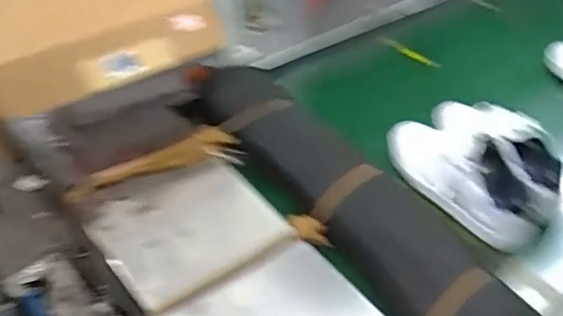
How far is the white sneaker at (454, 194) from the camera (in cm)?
95.5
